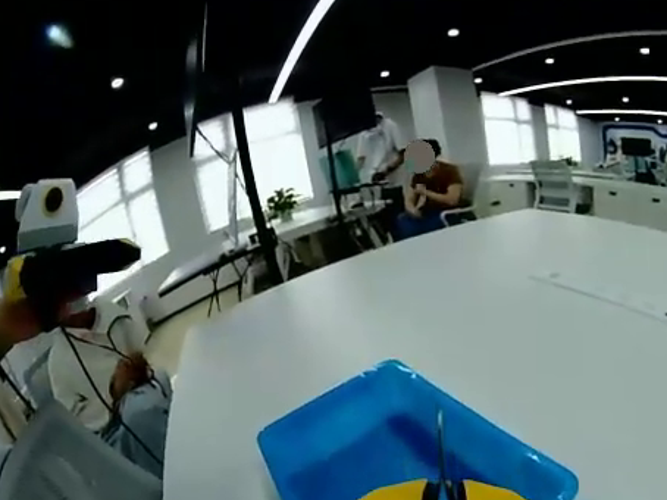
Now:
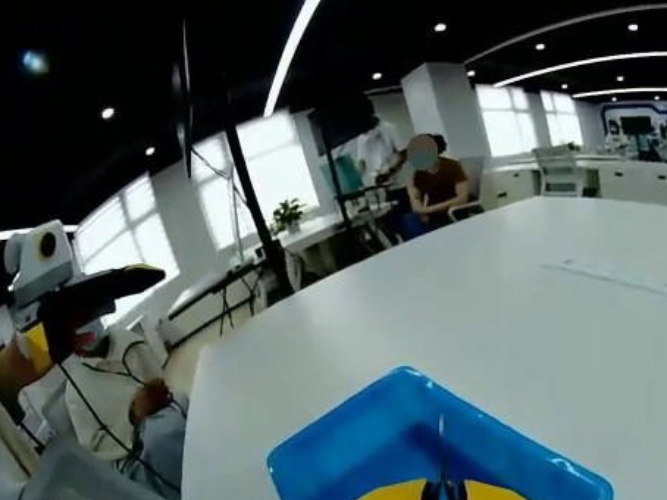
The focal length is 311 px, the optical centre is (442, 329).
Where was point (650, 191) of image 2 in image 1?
[642, 213]
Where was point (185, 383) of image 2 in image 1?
[167, 361]
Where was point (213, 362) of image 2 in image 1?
[201, 342]
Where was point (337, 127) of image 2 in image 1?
[339, 121]
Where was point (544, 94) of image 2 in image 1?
[548, 108]
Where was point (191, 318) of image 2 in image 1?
[179, 297]
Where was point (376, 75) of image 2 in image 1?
[384, 73]
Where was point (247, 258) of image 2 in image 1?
[241, 242]
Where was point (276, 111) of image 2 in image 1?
[281, 99]
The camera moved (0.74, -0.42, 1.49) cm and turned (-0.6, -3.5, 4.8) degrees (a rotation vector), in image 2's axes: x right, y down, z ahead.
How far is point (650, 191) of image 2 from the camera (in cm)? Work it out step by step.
Match in image 1: (642, 213)
Lens distortion: too large to triangulate
Estimated depth ~ 174.6 cm
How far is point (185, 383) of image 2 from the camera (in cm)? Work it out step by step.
Match in image 1: (167, 361)
Lens distortion: too large to triangulate
Estimated depth ~ 211.6 cm
